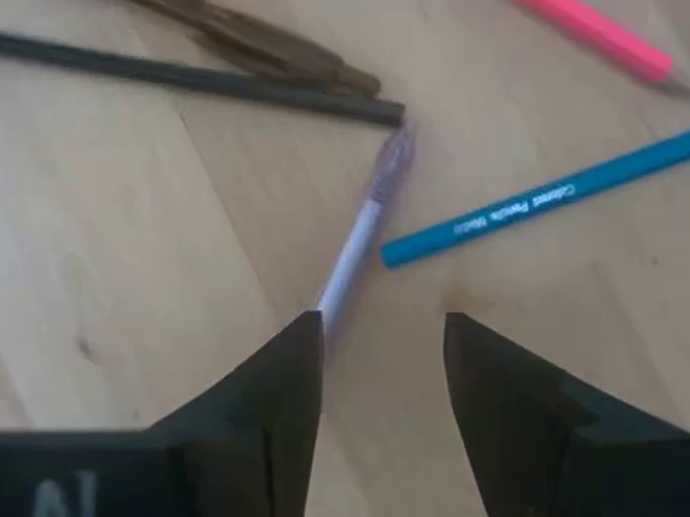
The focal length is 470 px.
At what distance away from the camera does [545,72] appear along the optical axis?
13.6 centimetres

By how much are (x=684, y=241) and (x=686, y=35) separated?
5.9 cm

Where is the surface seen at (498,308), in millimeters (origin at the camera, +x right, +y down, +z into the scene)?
(45, 15, 139)

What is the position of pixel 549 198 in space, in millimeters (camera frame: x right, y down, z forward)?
(58, -17, 133)

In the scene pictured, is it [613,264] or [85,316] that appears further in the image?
[85,316]

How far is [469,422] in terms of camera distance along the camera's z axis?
0.10 m

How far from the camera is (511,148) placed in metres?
0.14

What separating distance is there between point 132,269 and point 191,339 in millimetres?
31

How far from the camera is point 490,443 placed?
89 mm

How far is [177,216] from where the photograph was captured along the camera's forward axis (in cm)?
15.2

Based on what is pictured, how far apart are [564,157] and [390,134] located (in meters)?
0.05

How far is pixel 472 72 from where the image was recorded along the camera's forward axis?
13.9 centimetres

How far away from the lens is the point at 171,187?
0.15m

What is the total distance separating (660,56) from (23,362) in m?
0.22

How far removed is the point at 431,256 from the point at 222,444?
107mm

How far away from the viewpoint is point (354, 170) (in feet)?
0.47

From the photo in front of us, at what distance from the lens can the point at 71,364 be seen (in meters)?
0.16

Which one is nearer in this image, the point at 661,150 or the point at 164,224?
the point at 661,150

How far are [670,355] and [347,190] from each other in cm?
10.5

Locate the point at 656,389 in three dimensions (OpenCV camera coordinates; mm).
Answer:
(89, 38, 133)
